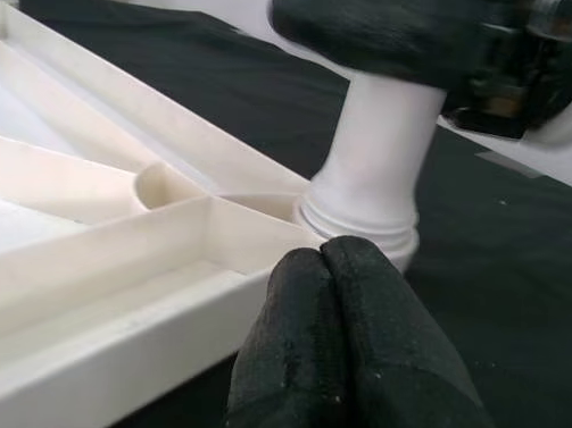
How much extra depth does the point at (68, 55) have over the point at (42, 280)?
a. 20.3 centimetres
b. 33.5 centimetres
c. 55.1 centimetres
a
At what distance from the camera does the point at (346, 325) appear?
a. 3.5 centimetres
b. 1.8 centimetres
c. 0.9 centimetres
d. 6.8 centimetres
d
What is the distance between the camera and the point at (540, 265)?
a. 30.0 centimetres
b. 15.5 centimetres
a
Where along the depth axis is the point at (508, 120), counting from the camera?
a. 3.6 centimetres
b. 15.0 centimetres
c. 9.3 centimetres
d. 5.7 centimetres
b
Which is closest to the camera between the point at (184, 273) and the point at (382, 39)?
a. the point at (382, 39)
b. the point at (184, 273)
a
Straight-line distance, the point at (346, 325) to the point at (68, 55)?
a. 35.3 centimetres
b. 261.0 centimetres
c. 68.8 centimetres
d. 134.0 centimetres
a
